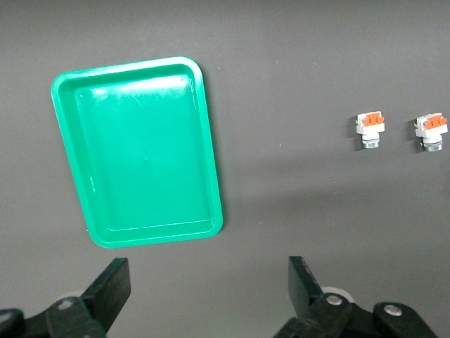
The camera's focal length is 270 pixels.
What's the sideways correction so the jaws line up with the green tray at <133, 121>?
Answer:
16.3 centimetres left
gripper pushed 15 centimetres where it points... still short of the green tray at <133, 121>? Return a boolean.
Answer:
true
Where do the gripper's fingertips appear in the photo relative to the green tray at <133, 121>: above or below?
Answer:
below
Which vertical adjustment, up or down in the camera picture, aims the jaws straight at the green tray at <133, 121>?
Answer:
up
